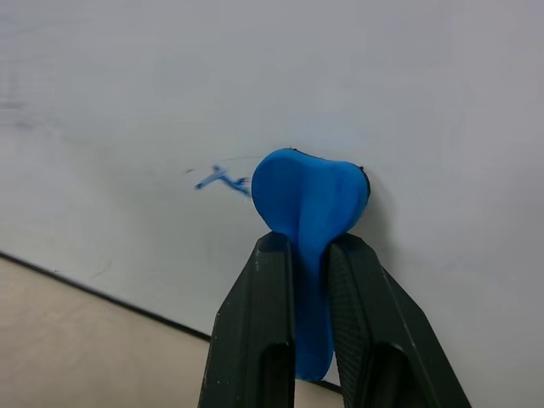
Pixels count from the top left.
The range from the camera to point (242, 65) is 9.8 cm.
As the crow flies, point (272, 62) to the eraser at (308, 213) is 4.4 cm.
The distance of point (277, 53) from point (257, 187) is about 3.8 cm.
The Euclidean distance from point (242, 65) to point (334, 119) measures 3.1 cm.
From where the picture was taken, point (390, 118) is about 9.1 cm away.
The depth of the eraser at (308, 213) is 8.9 cm.
